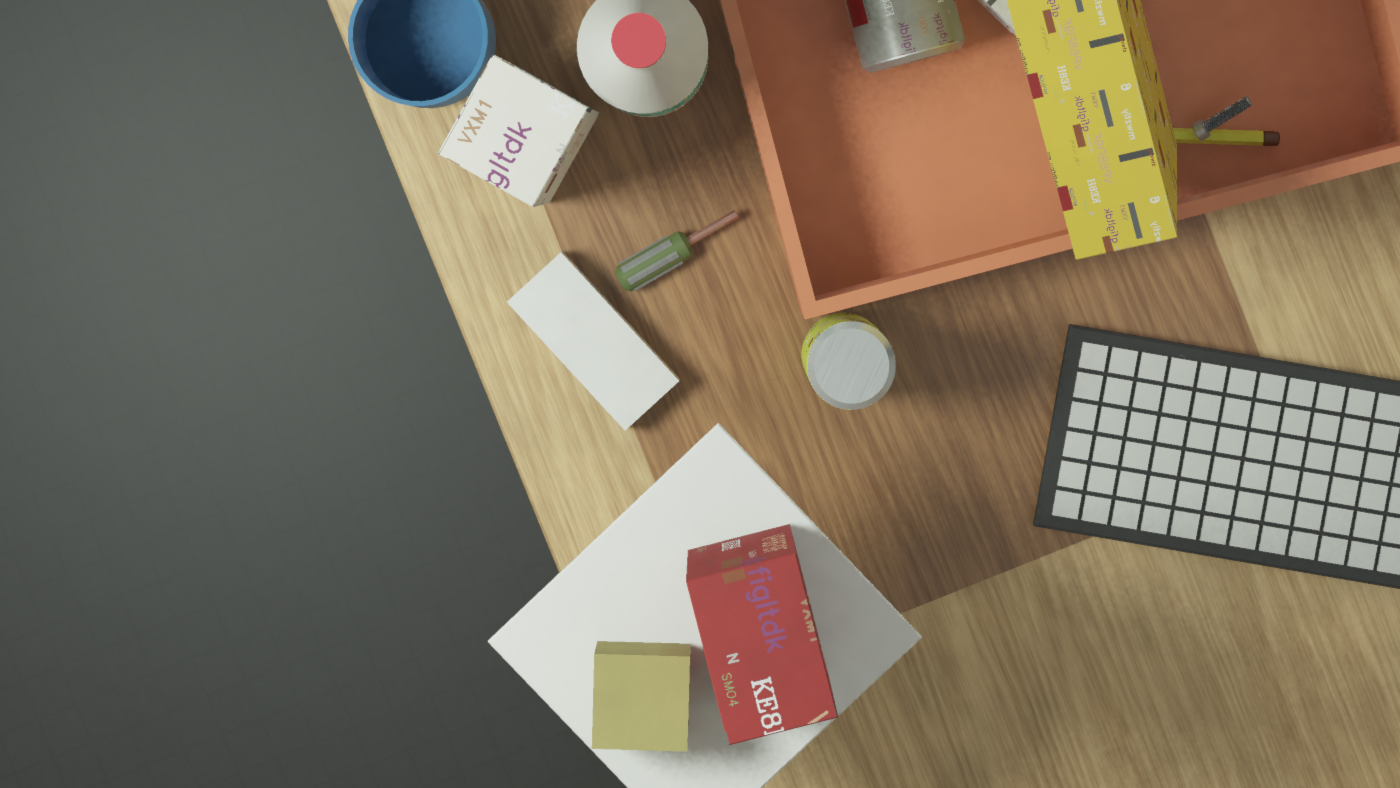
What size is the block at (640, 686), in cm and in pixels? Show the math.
Real size: about 6.2 cm
Opposite edges: (639, 749), (642, 642)
Size in pixels = sqrt((642 - 639)^2 + (749 - 642)^2) = 107 px
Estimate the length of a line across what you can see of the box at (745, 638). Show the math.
Real size: about 6.2 cm
Opposite edges: (703, 649), (814, 620)
Size in pixels = sqrt((814 - 703)^2 + (649 - 620)^2) = 115 px
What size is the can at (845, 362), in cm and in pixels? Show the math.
Real size: about 5.3 cm
Opposite edges: (816, 392), (878, 330)
Size in pixels = sqrt((878 - 816)^2 + (392 - 330)^2) = 88 px
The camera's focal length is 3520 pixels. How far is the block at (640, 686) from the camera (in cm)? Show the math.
Depth = focal length * real size / size in pixels = 3520 * 6.2 / 107 = 204.0 cm
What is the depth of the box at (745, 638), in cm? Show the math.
Depth = focal length * real size / size in pixels = 3520 * 6.2 / 115 = 189.8 cm
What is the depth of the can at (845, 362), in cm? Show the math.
Depth = focal length * real size / size in pixels = 3520 * 5.3 / 88 = 212.0 cm
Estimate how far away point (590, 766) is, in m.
3.21
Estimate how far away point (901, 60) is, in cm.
216.2
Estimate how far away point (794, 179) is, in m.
2.23
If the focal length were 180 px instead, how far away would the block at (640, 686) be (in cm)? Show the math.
Depth = focal length * real size / size in pixels = 180 * 6.2 / 107 = 10.4 cm
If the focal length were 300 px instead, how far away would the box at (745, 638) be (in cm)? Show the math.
Depth = focal length * real size / size in pixels = 300 * 6.2 / 115 = 16.2 cm
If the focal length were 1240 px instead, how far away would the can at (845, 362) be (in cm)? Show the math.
Depth = focal length * real size / size in pixels = 1240 * 5.3 / 88 = 74.7 cm
